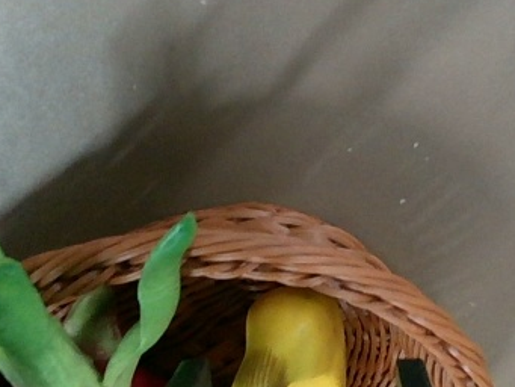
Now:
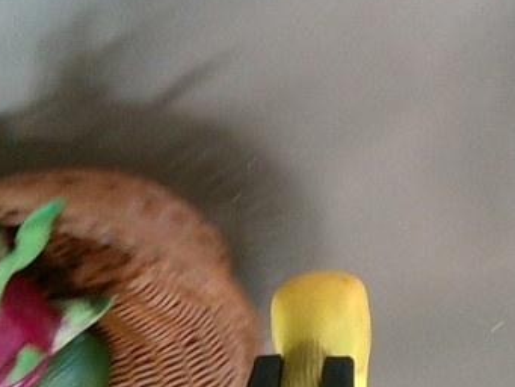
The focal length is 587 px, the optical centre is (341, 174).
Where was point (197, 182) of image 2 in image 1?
[347, 192]
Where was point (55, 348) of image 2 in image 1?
out of view
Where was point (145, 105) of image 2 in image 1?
[264, 94]
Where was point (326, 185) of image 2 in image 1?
out of view
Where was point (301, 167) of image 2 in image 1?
[483, 135]
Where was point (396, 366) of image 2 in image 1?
out of view
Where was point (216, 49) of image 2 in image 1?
out of view
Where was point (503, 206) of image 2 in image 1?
out of view
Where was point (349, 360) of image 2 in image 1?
on the gripper
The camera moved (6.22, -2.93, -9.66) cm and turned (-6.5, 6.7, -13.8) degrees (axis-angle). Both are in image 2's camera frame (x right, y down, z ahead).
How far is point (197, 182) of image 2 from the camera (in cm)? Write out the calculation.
In image 1: (347, 192)
Lens distortion: small
Without the rotation = (347, 192) rotated by (6.5, -6.7, 13.8) degrees = (282, 118)
Parallax in x = 282 - 197 = 85 px
Pixels from centre = 282 - 341 = -59 px
Depth = (focal length * move right - pixels from centre * move ahead) / parallax = (587 * 6.22 - (-59) * (-9.66)) / 85 = (3651.14 - 569.94) / 85 = 3081.2 / 85 = 36.2 cm
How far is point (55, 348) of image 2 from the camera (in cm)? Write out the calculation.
In image 1: out of view, so can't triangulate
Depth by eye ≈ 36.3 cm
